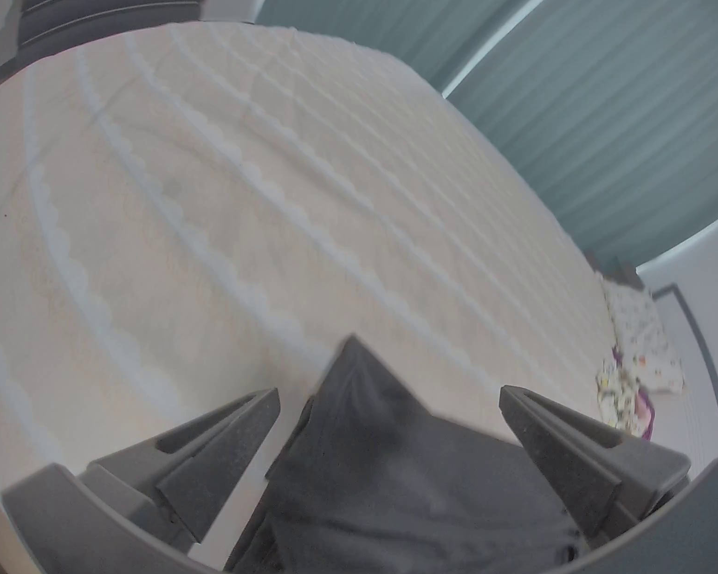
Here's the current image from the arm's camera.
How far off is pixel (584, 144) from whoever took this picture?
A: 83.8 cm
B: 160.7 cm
A
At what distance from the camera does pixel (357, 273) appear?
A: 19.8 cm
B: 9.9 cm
A
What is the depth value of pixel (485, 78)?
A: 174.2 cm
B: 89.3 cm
B
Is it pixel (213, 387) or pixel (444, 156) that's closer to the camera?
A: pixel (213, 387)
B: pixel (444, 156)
A
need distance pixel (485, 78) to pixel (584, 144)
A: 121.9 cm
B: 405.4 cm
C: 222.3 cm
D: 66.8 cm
D
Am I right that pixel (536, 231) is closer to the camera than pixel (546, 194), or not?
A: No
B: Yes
B
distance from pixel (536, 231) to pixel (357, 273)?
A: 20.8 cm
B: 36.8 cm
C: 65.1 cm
C
